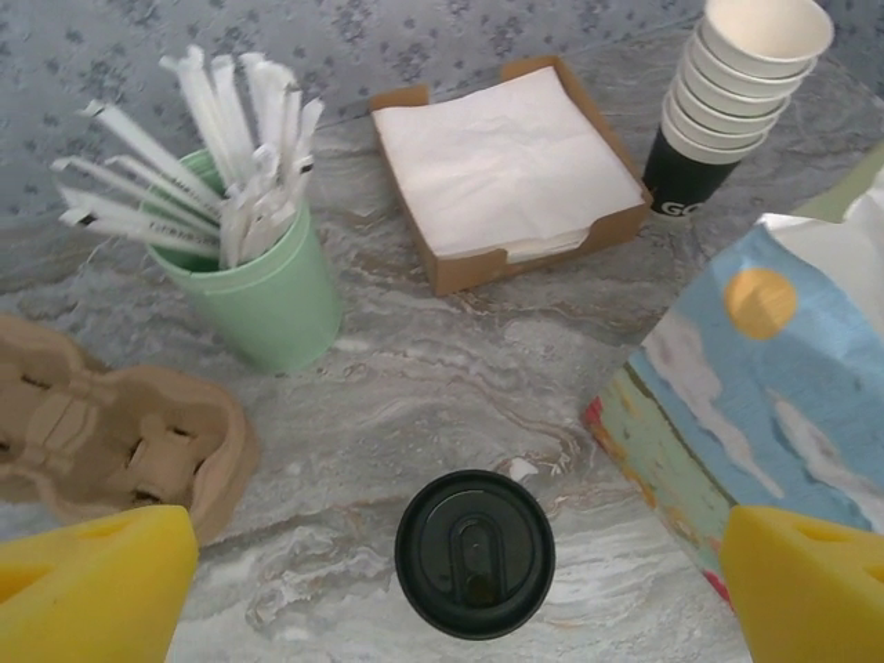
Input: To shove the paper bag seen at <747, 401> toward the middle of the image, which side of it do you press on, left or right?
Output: Right
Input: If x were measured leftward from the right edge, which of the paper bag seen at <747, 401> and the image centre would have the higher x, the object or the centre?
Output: The centre
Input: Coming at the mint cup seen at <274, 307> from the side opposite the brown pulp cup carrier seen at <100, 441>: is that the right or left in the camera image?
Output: Right
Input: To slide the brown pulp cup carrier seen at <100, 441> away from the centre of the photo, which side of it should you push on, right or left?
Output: Right
